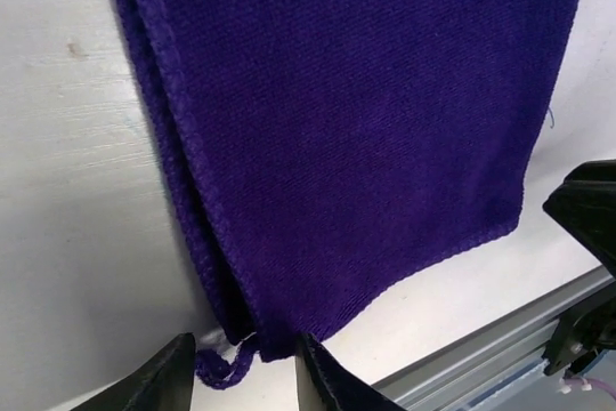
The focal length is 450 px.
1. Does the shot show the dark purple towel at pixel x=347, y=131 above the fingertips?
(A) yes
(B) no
A
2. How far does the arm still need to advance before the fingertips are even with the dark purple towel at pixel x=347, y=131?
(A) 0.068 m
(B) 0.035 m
B
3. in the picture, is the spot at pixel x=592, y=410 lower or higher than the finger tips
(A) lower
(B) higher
A
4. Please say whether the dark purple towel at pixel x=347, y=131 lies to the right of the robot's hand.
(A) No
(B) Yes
B
